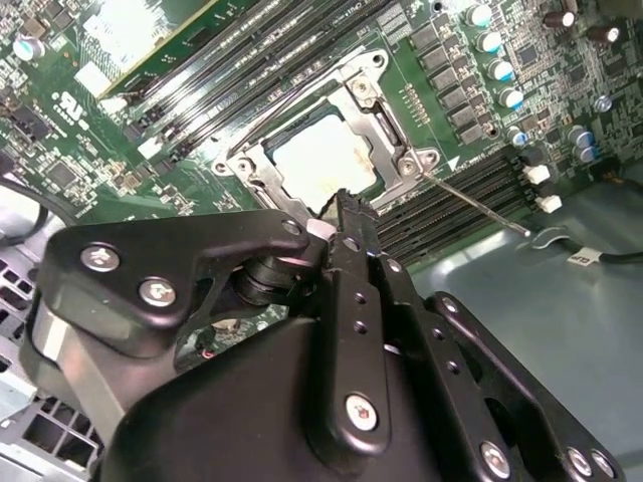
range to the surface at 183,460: 5 cm
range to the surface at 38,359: 7 cm
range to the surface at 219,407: 6 cm
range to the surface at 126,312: 6 cm
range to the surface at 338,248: 12 cm
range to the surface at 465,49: 18 cm
